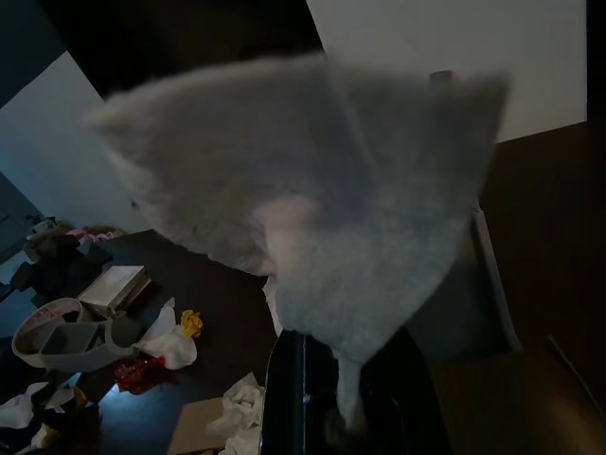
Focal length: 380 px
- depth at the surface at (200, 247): 7.4cm.
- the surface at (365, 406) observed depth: 6.4cm.
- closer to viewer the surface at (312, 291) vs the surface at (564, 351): The surface at (312, 291).
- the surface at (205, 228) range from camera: 7.1cm.
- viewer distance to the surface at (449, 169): 7.0cm.
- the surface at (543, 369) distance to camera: 22.7cm.
